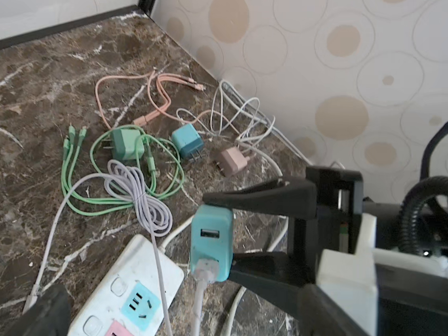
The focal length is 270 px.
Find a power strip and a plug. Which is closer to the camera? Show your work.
Power strip: at (118, 320), depth ≈ 27.8 cm
Plug: at (213, 220), depth ≈ 17.4 cm
Compare the depths: 17.4 < 27.8
Answer: plug
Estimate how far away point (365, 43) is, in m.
0.508
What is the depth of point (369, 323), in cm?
9.6
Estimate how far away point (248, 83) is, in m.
0.677
